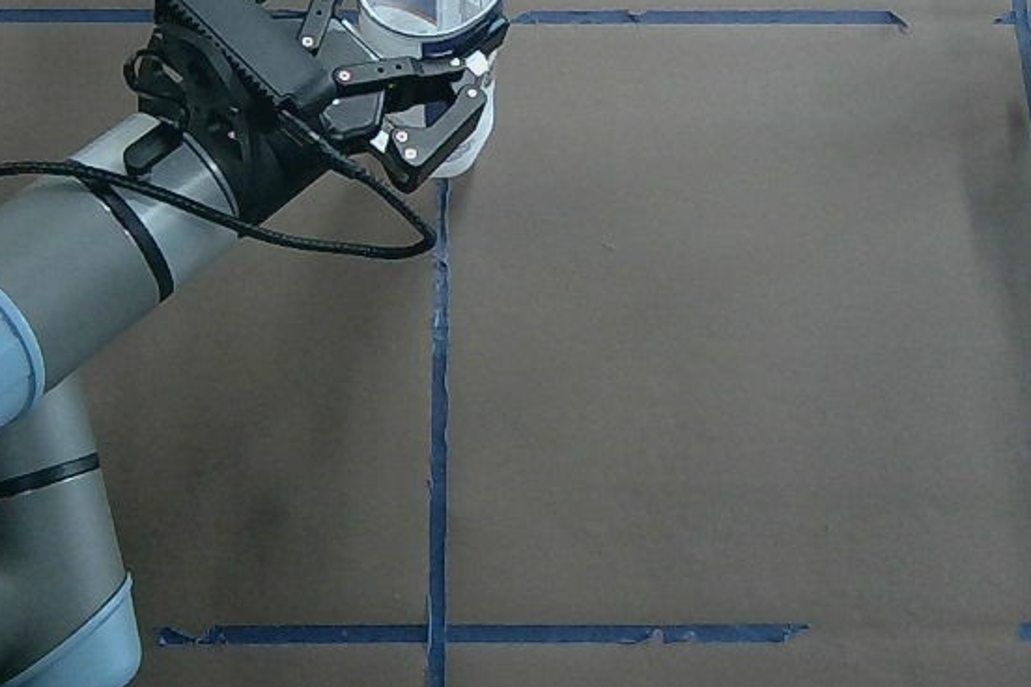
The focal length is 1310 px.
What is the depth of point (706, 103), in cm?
88.1
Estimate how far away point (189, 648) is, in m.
0.76
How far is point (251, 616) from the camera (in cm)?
75.9
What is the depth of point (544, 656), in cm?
75.3
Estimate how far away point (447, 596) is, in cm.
76.4
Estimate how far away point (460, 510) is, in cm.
78.1
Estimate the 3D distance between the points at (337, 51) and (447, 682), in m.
0.37
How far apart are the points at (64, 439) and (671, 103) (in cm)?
45.0
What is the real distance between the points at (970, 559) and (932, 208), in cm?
22.1
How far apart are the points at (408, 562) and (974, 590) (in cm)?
33.2
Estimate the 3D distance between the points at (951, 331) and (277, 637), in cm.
45.4
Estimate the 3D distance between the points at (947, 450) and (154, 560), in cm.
48.1
